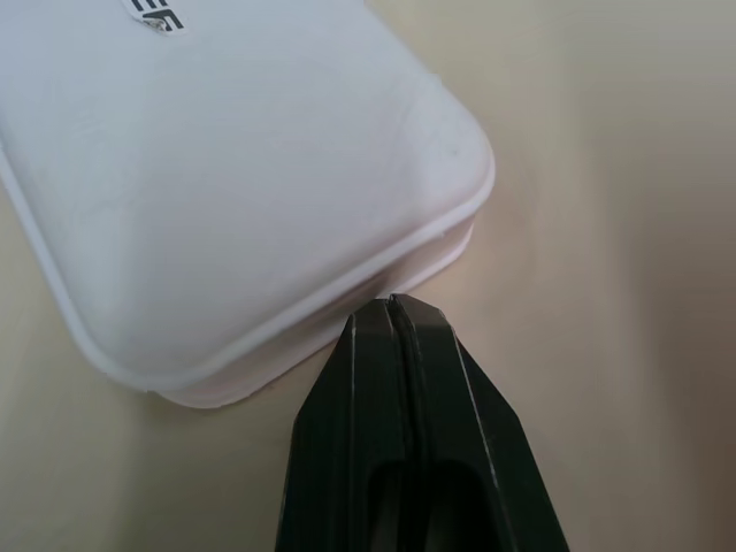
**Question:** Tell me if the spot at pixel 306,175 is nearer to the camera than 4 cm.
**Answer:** no

